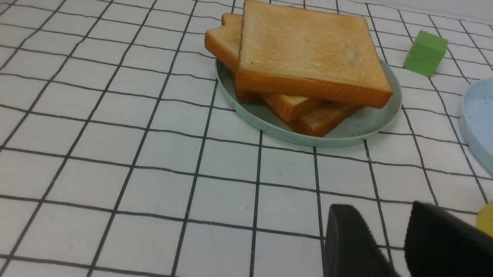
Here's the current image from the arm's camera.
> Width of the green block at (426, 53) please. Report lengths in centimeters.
Approximately 3.6 cm.
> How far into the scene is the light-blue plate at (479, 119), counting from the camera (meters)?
0.363 m.
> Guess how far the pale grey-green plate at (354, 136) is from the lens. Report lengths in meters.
0.301 m or so.
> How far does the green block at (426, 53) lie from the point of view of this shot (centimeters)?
Estimated at 39.3 cm.
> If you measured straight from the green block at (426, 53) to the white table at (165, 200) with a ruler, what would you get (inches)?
Looks like 13.0 in.
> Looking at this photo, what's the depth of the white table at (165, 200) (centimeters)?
Close to 24.7 cm.
